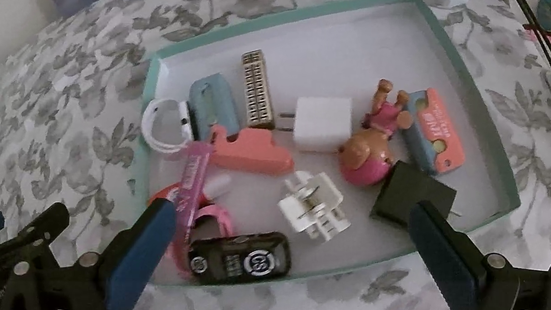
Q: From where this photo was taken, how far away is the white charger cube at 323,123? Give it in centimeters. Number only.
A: 20.2
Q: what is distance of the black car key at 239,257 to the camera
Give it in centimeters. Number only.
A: 16.0
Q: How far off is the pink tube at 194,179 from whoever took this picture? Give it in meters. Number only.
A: 0.193
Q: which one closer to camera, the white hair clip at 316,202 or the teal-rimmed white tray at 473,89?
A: white hair clip
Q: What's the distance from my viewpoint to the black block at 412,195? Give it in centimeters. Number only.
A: 16.5
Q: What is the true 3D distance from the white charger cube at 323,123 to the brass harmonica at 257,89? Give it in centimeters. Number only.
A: 7.1
